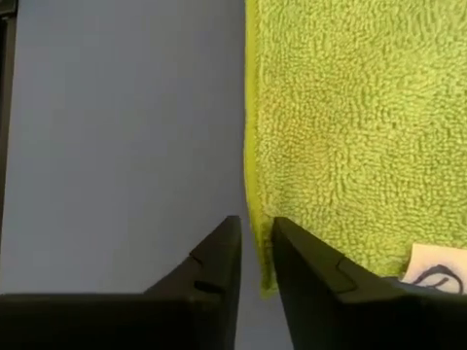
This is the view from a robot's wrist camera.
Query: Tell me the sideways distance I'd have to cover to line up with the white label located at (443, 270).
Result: 69 mm to the right
